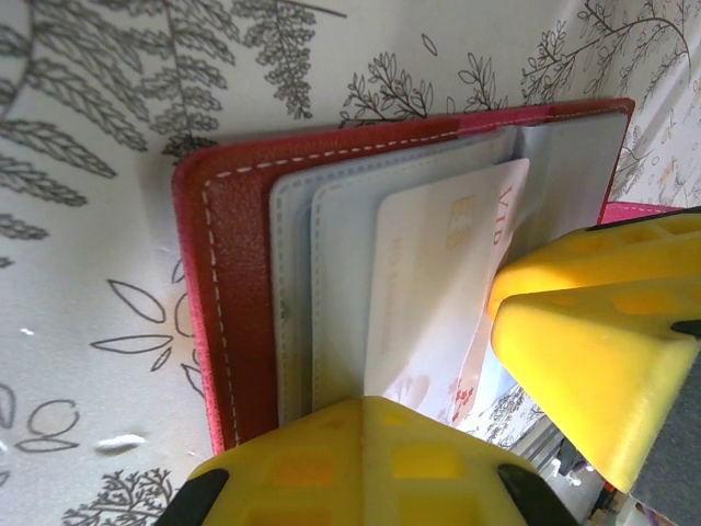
### In this image, how far are the gripper's fingertips from the soft red card holder at x=236, y=274?
A) 4.8 centimetres B) 6.8 centimetres
A)

